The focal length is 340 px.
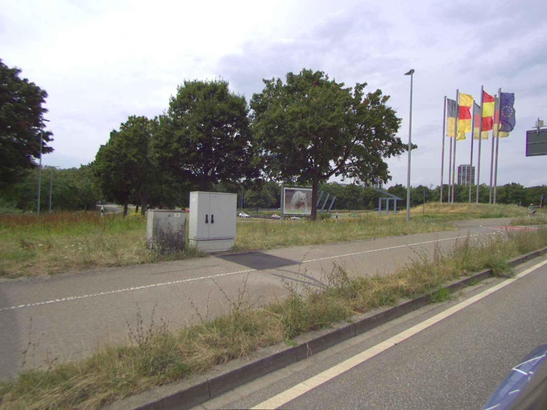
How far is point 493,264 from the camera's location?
787cm

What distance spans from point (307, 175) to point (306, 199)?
1538 inches

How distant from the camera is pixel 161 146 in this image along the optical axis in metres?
30.5

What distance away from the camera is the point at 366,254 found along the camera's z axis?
342 inches

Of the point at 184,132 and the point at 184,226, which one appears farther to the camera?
the point at 184,132

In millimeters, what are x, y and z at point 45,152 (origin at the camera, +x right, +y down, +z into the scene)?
(-22736, -5029, 32422)

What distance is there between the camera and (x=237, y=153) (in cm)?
3072

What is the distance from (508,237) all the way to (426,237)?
301 centimetres

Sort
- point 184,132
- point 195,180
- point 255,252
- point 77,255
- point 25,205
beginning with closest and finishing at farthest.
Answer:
point 77,255 → point 255,252 → point 184,132 → point 195,180 → point 25,205

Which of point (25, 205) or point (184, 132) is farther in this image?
point (25, 205)

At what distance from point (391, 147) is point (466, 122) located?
124 ft

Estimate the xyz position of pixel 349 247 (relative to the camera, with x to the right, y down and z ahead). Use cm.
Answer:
(206, 112, 944)

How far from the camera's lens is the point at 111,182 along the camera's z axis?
131ft

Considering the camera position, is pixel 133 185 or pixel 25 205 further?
pixel 25 205

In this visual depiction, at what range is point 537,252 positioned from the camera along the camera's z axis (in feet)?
34.2

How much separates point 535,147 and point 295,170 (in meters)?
15.6

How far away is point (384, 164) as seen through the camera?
27.5m

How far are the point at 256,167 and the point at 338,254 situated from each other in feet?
88.7

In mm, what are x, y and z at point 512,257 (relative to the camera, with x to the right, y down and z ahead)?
(6127, 1300, 9180)

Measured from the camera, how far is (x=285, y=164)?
2829 centimetres

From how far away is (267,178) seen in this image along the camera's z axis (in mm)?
34883

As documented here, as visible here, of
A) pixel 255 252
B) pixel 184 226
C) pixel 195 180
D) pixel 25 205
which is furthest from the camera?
pixel 25 205

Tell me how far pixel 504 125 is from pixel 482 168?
7882 millimetres
